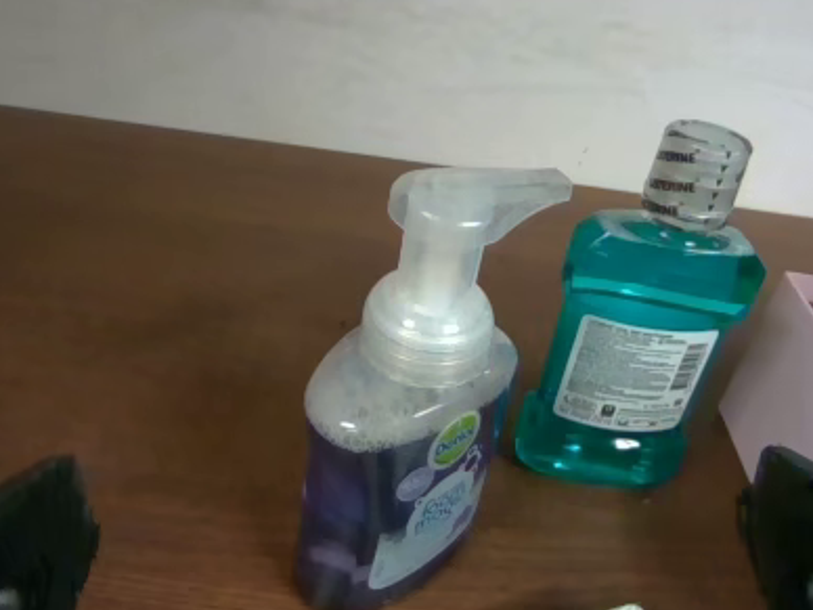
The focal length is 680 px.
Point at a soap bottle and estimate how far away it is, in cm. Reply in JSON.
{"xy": [411, 380], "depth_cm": 20.5}
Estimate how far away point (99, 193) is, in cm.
50.1
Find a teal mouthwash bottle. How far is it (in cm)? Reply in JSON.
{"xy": [663, 269], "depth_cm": 25.6}
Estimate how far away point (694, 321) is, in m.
0.267
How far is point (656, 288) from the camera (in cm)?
26.0
